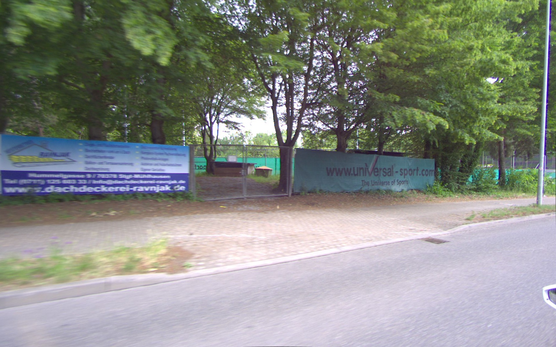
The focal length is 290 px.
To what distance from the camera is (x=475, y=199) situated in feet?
48.7

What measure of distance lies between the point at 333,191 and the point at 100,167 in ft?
29.8

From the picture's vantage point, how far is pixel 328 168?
43.6ft

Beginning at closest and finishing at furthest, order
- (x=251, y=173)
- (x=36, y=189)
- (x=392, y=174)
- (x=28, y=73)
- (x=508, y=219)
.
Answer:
(x=28, y=73)
(x=36, y=189)
(x=508, y=219)
(x=392, y=174)
(x=251, y=173)

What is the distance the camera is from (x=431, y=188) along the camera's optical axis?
16455 mm

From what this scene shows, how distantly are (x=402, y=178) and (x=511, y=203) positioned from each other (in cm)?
486

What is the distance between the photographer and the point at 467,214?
9295mm

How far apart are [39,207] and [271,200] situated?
6.92 metres

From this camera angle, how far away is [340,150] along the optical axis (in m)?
13.8

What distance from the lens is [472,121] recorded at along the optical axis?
30.0ft

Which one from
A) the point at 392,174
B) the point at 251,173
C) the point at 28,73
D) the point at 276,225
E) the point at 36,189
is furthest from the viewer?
the point at 251,173

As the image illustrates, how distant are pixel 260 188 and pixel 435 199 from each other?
8.54m

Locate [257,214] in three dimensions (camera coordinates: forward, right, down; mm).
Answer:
(8519, -672, 1110)

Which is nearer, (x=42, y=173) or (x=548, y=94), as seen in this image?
(x=42, y=173)

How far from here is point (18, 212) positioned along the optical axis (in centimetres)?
694

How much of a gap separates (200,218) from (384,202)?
787cm

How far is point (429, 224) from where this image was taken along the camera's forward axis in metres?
8.26

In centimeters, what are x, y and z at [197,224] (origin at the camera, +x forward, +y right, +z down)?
(698, -203, 116)

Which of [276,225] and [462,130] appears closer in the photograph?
[276,225]

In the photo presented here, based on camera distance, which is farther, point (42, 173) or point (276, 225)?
point (42, 173)

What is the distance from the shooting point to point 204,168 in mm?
27779

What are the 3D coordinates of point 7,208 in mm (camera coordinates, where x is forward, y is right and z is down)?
(7173, -6862, 803)

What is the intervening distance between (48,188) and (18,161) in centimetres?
98
